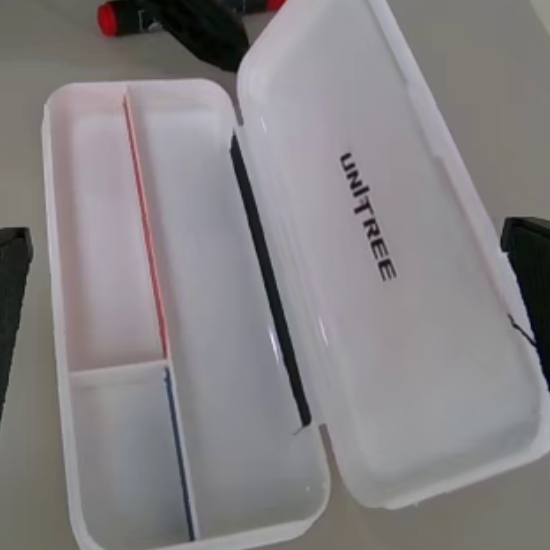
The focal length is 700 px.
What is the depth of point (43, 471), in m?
0.239
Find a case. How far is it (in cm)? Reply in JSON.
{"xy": [281, 272], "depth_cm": 28.3}
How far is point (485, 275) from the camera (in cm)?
19.1
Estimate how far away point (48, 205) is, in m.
0.289
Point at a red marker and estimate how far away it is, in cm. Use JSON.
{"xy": [120, 16], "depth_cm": 34.6}
